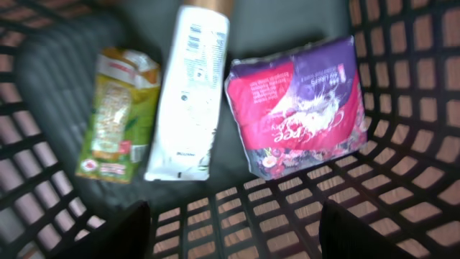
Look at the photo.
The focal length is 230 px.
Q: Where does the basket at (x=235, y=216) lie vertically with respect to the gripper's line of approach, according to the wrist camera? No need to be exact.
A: down by 11 cm
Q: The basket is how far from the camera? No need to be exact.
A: 24 cm
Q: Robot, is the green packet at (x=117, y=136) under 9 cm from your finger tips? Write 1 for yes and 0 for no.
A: 0
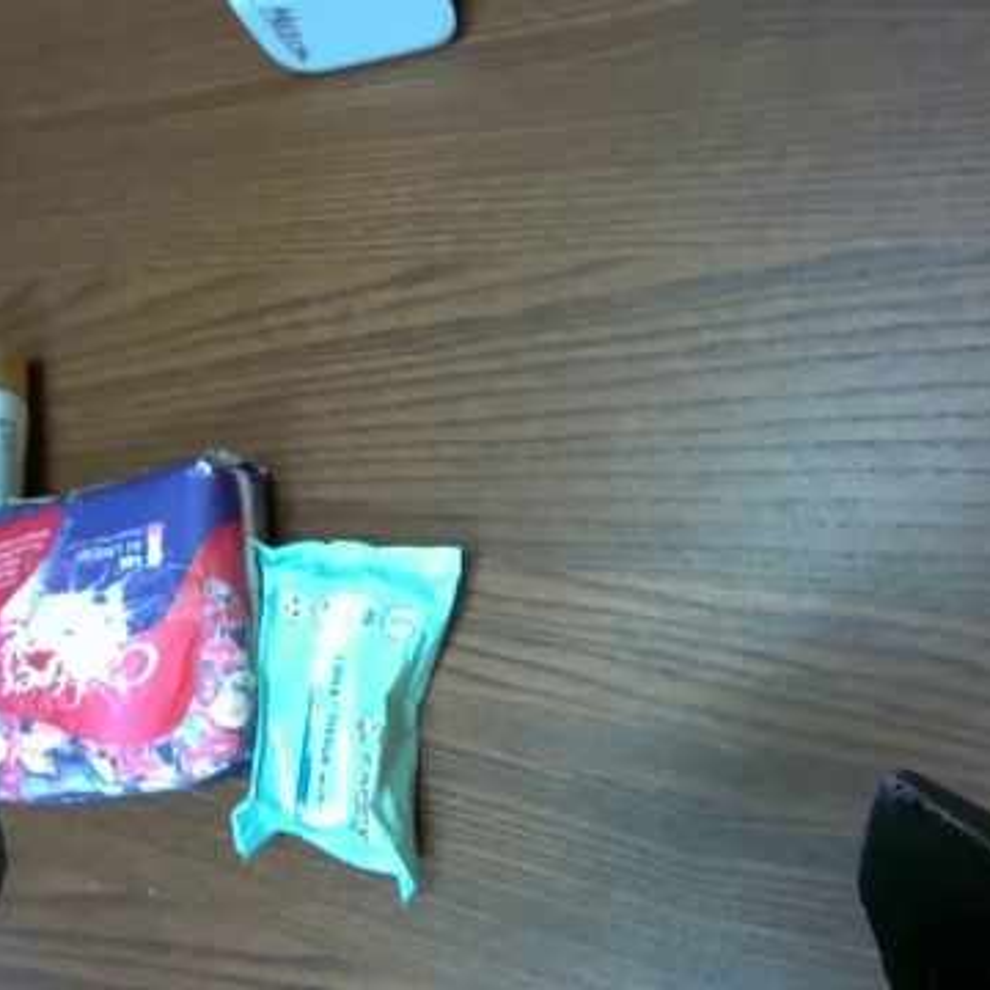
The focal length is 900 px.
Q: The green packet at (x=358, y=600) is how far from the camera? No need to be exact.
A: 34 cm
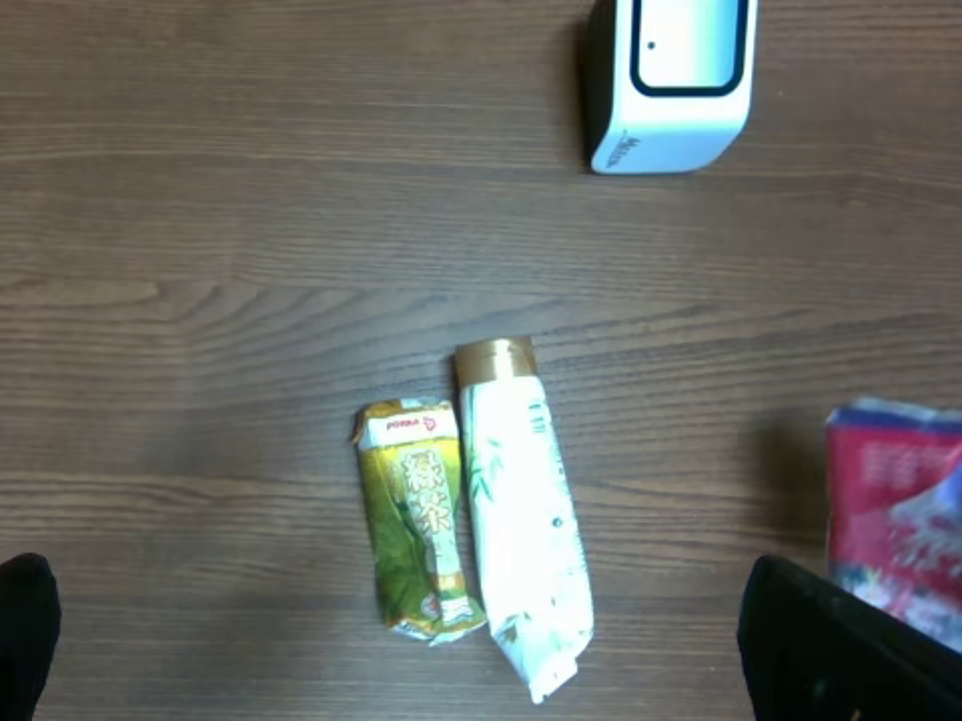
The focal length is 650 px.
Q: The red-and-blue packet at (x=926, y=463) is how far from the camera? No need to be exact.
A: 32 cm
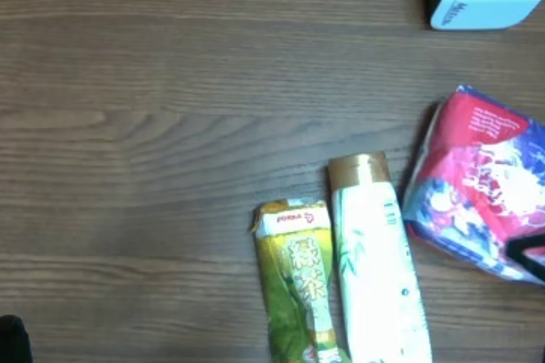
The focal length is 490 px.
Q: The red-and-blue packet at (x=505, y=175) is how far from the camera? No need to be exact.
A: 37 cm
